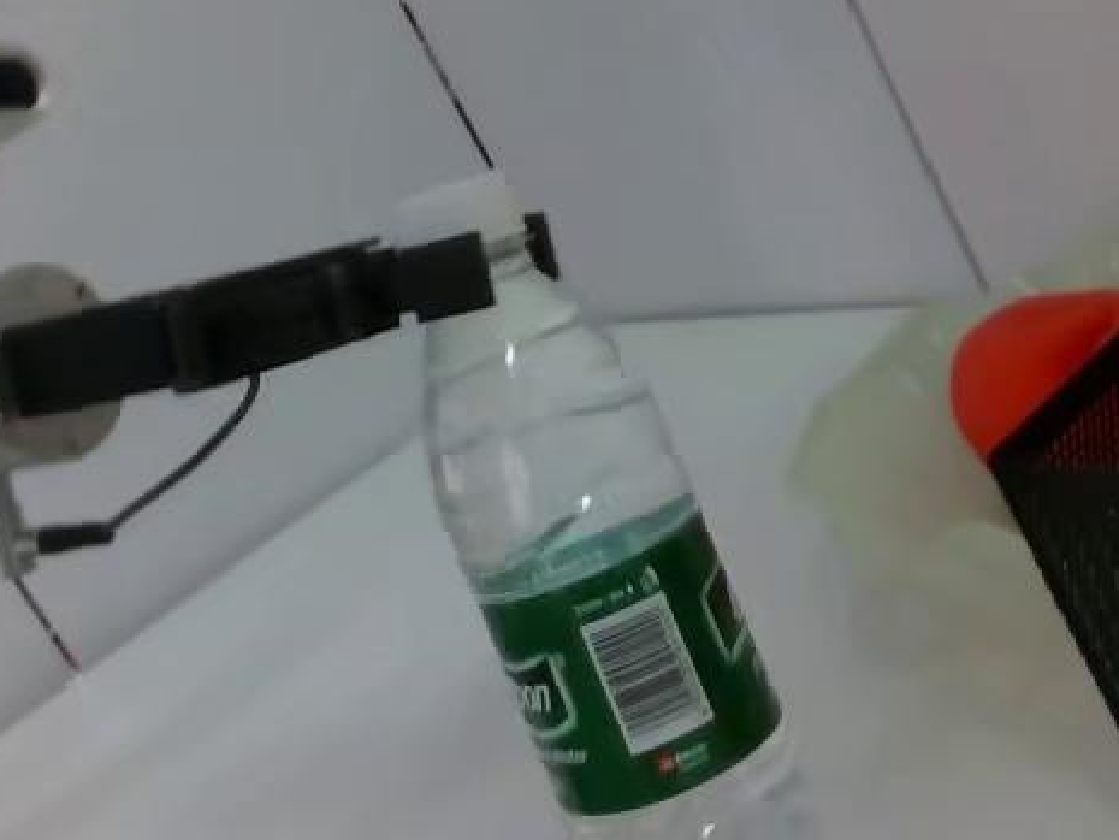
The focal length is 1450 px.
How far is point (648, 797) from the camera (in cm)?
38.5
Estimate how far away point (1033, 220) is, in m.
0.68
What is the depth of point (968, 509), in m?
0.53
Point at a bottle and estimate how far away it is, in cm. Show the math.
Position in the image: (648, 706)
Opposite edges: (465, 572), (689, 483)
Span in the image = sqrt((689 - 465)^2 + (572 - 483)^2) = 241 px
Actual span ≈ 6.6 cm
Depth = focal length * actual span / span in the image = 1450 * 6.6 / 241 = 39.7 cm
